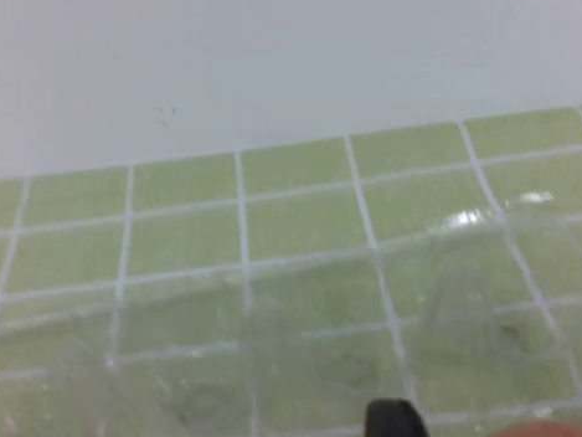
Checking the spot at 370,184 against the tray located at 228,363, the farther from the camera turns out to be the spot at 370,184.
Measured from the camera, the spot at 256,335 is 26 cm away.
Judging by eye, the spot at 118,324 is 27 cm from the camera.
